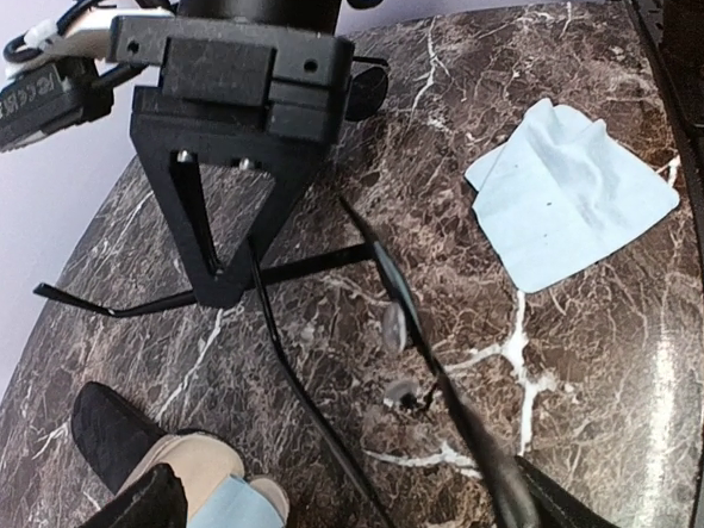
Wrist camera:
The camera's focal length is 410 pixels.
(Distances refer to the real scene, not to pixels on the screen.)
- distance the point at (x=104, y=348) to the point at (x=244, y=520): 25.7 centimetres
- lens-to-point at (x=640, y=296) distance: 19.1 centimetres
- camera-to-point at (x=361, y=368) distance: 23.9 centimetres
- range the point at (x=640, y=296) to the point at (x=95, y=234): 61.2 centimetres
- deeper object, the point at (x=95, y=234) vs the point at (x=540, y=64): the point at (x=95, y=234)
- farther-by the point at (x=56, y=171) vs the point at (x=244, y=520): 31.0 centimetres
